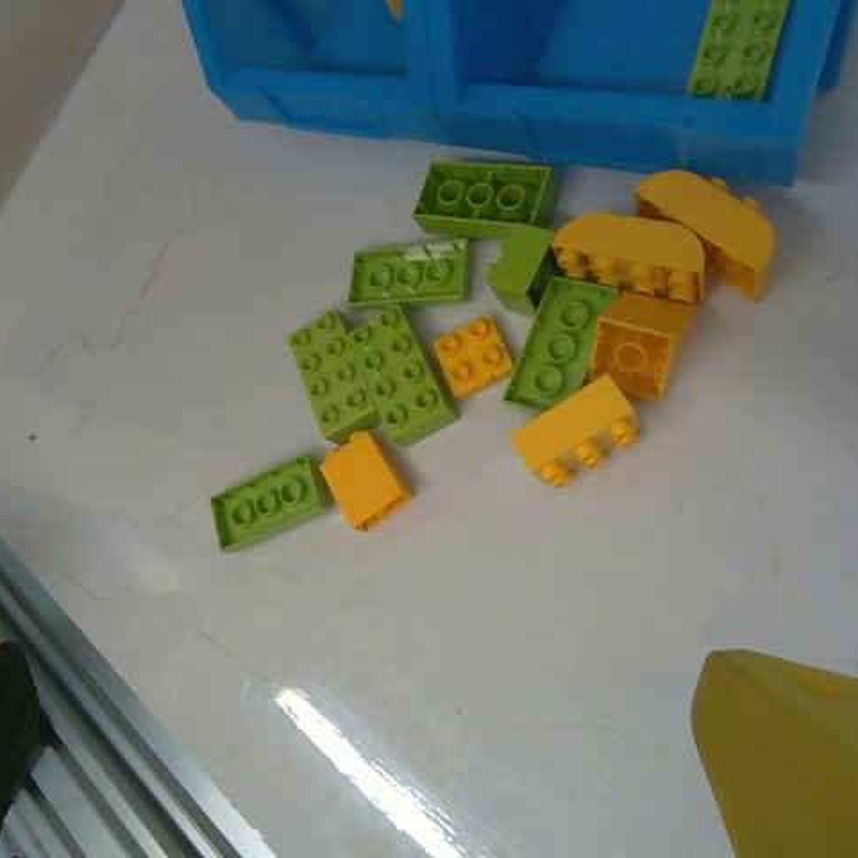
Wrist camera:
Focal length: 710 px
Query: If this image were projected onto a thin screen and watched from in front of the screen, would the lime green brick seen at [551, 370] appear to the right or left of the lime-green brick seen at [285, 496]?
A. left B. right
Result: B
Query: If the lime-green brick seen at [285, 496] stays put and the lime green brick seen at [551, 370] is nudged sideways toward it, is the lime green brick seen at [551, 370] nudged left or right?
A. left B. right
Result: A
